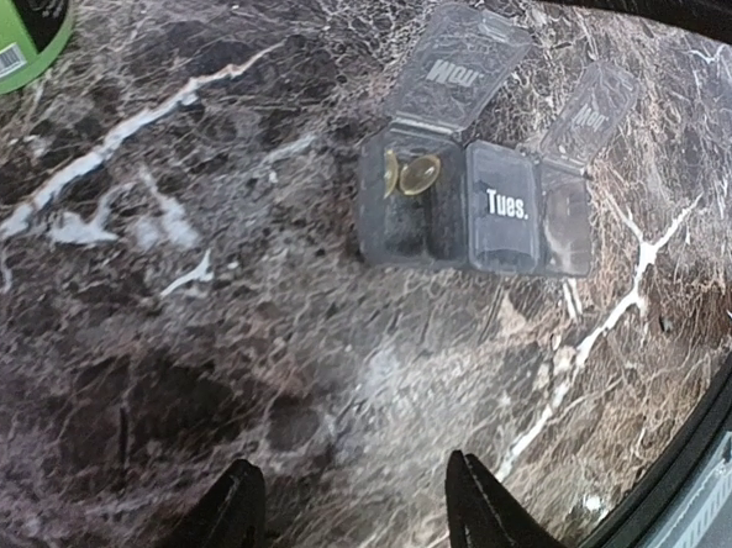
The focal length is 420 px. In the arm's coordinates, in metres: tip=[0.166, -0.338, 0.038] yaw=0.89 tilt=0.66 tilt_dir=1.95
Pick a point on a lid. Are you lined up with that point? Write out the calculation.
Lid: pixel (468, 51)
Spot straight below the gripper: (324, 447)
Offset right in the image ≈ 0.023 m
Offset up in the image ≈ 0.102 m
Image right, in the arm's axes = (cos(yaw), sin(yaw)) = (cos(0.89), sin(0.89)) = (0.629, 0.777)
Image up, in the arm's axes = (-sin(yaw), cos(yaw)) = (-0.777, 0.629)
Move = offset right * image right + offset up * image up = 0.023 * (0.629, 0.777) + 0.102 * (-0.777, 0.629) = (-0.065, 0.082) m
New position = tip + move = (0.166, -0.338) + (-0.065, 0.082) = (0.101, -0.256) m
Length of the move = sqrt((-0.065)^2 + 0.082^2) = 0.105 m
Lined up (within 0.02 m)? 0.105 >= 0.02, so no
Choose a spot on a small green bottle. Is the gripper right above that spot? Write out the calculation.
Small green bottle: pixel (17, 22)
Spot straight below the gripper: (324, 447)
Offset right in the image ≈ -0.091 m
Offset up in the image ≈ 0.111 m
Image right, in the arm's axes = (cos(yaw), sin(yaw)) = (cos(0.89), sin(0.89)) = (0.629, 0.777)
Image up, in the arm's axes = (-sin(yaw), cos(yaw)) = (-0.777, 0.629)
Move = offset right * image right + offset up * image up = -0.091 * (0.629, 0.777) + 0.111 * (-0.777, 0.629) = (-0.143, -0.001) m
New position = tip + move = (0.166, -0.338) + (-0.143, -0.001) = (0.023, -0.339) m
Length of the move = sqrt((-0.143)^2 + (-0.001)^2) = 0.143 m
Lined up (within 0.02 m)? 0.143 >= 0.02, so no
